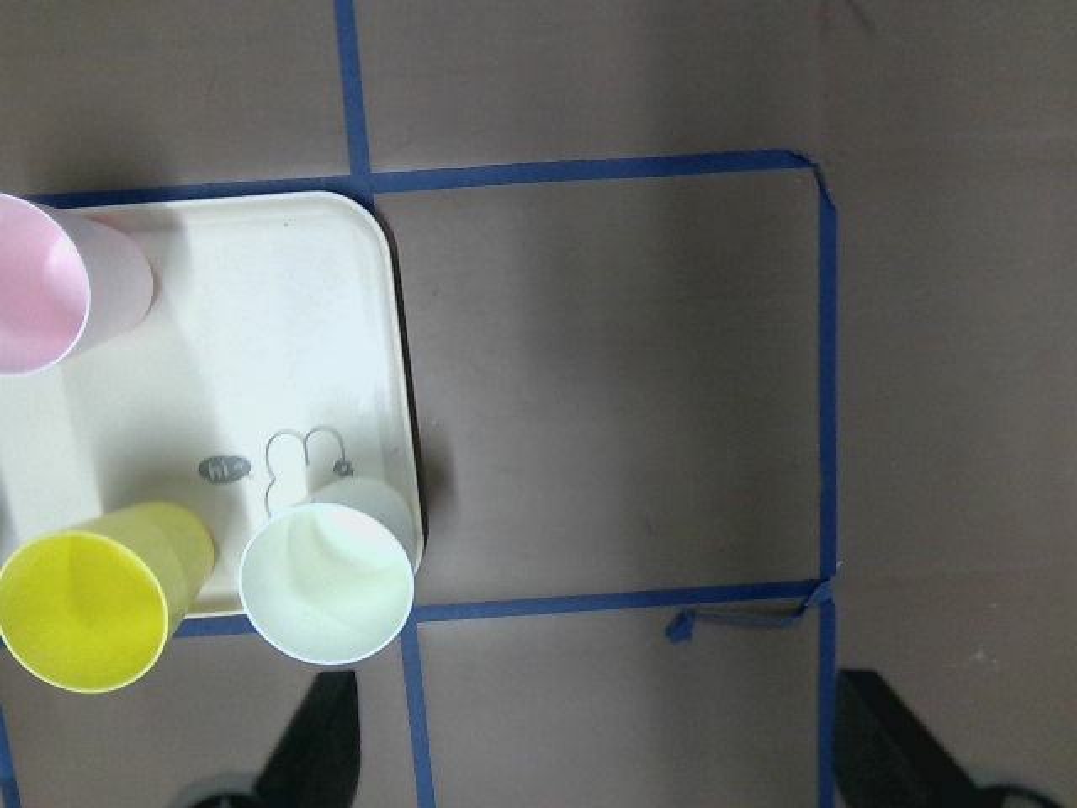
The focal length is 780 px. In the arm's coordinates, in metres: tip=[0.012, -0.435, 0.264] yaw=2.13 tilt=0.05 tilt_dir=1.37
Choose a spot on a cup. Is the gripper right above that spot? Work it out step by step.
Cup: at (95, 596)
Going straight down, the gripper lands at: (551, 441)
Offset right in the picture ≈ -0.231 m
Offset up in the picture ≈ -0.064 m
Picture right, in the arm's axes = (cos(yaw), sin(yaw)) = (cos(2.13), sin(2.13)) = (-0.531, 0.848)
Picture up, in the arm's axes = (-sin(yaw), cos(yaw)) = (-0.848, -0.531)
Move = offset right × picture right + offset up × picture up = -0.231 × (-0.531, 0.848) + (-0.064) × (-0.848, -0.531) = (0.177, -0.162) m
Target = tip + move = (0.012, -0.435) + (0.177, -0.162) = (0.189, -0.597) m
Distance to move = √(0.177² + (-0.162)²) = 0.240 m
Lined up (within 0.02 m)? 0.240 ≥ 0.02, so no
